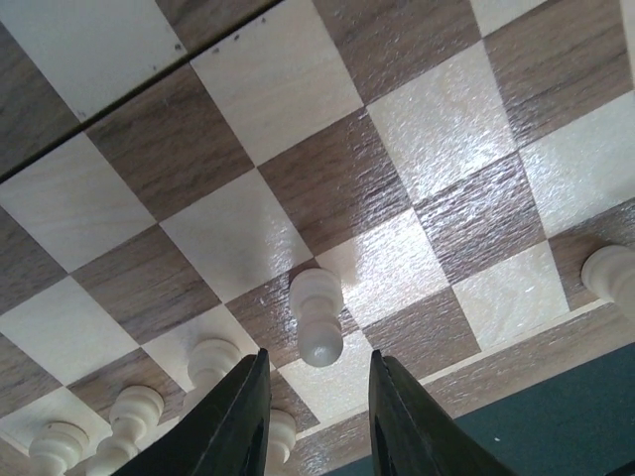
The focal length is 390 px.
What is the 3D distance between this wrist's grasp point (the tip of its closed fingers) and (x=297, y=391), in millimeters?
40

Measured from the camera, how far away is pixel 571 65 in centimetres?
9.3

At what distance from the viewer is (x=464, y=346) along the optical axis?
0.128 meters

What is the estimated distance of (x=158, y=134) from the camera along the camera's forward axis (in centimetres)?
9.3

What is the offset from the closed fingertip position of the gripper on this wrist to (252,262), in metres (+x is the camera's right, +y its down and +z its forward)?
(-0.019, -0.027, 0.014)

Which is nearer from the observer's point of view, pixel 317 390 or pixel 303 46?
pixel 303 46

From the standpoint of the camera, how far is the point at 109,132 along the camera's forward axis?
0.092 meters

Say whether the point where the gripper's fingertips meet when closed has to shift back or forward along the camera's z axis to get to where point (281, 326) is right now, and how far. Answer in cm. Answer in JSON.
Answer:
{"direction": "forward", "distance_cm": 2.4}

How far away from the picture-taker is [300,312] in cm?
10.8

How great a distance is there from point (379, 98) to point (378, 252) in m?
0.041

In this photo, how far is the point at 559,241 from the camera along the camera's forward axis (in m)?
0.113

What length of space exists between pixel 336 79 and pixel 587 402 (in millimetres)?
185

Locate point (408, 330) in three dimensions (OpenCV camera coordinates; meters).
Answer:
(0.028, 0.029, 0.123)

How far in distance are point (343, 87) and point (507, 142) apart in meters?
0.045

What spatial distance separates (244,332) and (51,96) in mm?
79

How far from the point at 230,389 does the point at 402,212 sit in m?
0.063

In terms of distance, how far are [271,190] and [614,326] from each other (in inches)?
4.77

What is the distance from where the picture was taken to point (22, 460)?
0.447 ft

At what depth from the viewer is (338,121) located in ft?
0.311

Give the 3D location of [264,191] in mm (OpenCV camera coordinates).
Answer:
(-14, -13, 101)

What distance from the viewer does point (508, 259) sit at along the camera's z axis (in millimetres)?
114

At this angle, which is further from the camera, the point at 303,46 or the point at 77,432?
the point at 77,432

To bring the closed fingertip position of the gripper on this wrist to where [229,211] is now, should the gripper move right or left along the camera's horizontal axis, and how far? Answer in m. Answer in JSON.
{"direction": "left", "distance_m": 0.024}

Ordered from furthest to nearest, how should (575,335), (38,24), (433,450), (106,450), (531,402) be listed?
(531,402), (575,335), (106,450), (38,24), (433,450)

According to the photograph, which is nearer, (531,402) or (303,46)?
(303,46)

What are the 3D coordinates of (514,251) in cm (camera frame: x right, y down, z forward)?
(5.7, 0.3, 11.3)

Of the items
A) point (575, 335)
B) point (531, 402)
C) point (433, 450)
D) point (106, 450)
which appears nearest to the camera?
point (433, 450)
